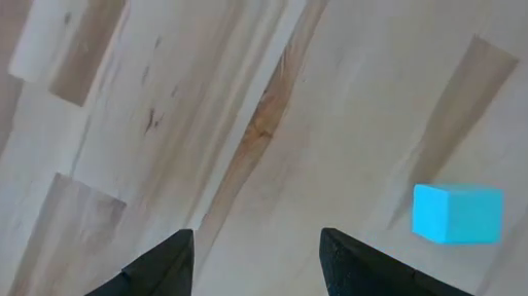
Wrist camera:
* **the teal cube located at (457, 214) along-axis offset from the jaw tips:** 59 millimetres
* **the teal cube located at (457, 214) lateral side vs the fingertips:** right
